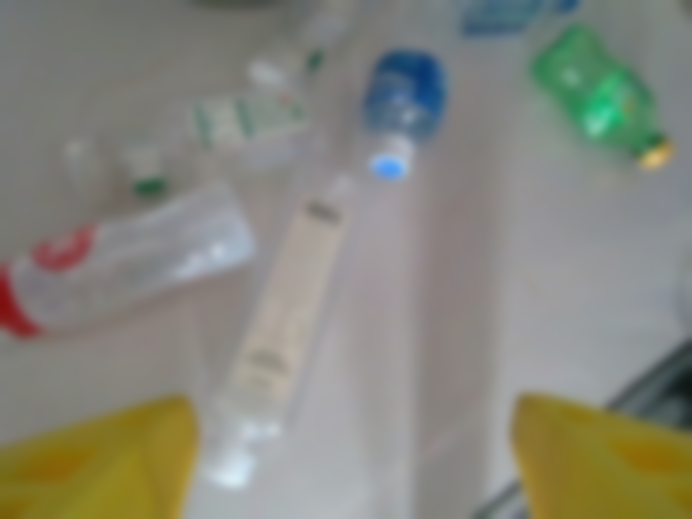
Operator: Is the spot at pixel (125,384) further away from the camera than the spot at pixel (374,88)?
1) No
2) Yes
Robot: 1) No
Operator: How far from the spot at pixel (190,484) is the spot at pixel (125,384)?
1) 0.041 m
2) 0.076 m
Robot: 2) 0.076 m
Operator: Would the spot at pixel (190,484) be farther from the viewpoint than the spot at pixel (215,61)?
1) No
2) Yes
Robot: 1) No
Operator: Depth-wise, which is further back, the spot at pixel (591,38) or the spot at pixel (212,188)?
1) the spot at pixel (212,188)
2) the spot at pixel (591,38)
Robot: 2) the spot at pixel (591,38)
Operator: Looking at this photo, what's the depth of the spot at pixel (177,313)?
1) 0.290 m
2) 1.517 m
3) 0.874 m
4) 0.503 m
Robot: 1) 0.290 m
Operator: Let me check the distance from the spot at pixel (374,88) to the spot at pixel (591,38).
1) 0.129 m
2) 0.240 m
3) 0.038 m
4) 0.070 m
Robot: 2) 0.240 m
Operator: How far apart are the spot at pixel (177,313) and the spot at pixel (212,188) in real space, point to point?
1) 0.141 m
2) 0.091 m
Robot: 2) 0.091 m
